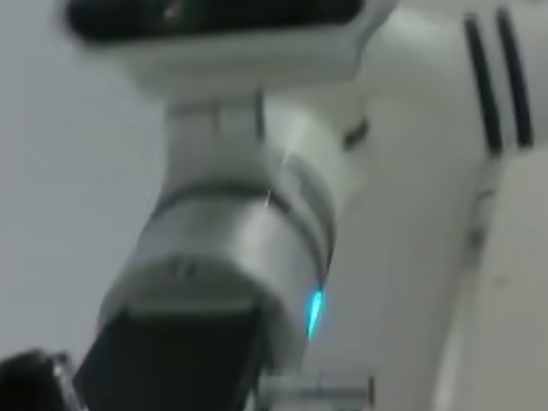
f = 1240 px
In this image, the depth of the point at (48, 213) is roughly 79.5 cm.
distance from the point at (82, 156) to the point at (48, 213) is roughly 4.3 cm
Seen from the camera, the point at (381, 348) lies at a depth of 172.3 cm.
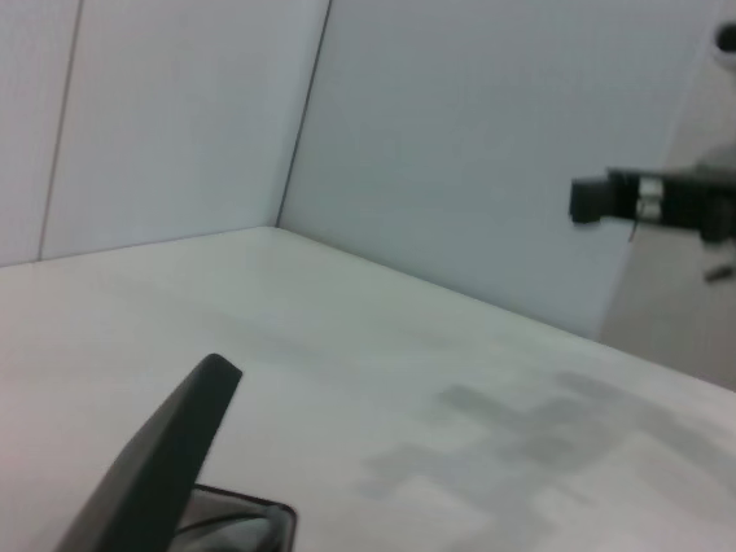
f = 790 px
In this image, the depth of the point at (163, 509) is roughly 21.4 cm.
distance from the point at (487, 327) to the point at (122, 193) is roughly 37.6 cm
Seen from the camera, the point at (315, 530) lies at a depth of 36.6 cm.
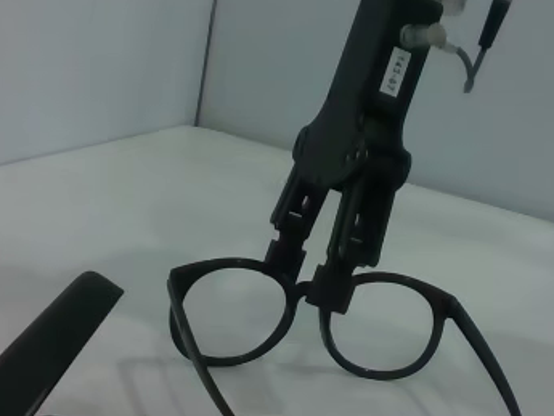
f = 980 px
In this image, the depth of the point at (193, 97) is roughly 99.4 cm.
distance from the point at (357, 296) to the point at (193, 97) is roughly 43.9 cm
Seen from the camera, the point at (318, 73) lies at a depth of 94.6 cm.
